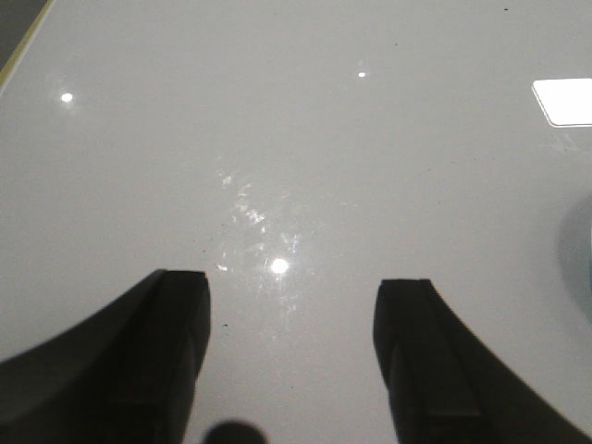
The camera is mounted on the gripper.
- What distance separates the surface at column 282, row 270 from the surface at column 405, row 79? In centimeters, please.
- 27.6cm
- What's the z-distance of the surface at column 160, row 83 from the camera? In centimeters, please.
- 52.8cm
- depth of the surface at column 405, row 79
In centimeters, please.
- 51.4cm
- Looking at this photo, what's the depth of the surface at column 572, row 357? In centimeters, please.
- 31.8cm
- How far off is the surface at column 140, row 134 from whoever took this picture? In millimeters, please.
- 477mm
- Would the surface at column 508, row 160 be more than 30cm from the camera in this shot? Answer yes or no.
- yes
